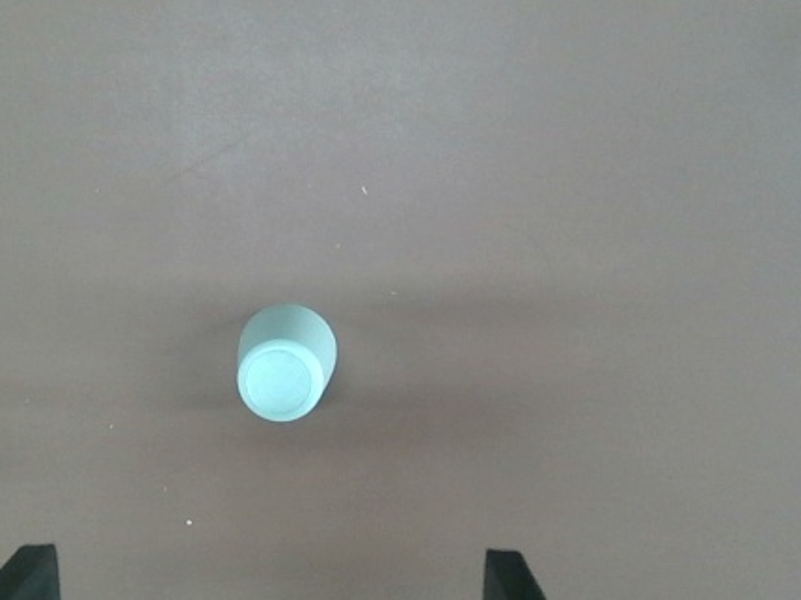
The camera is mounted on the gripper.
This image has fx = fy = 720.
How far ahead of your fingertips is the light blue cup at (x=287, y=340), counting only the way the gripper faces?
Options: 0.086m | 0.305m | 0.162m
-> 0.305m
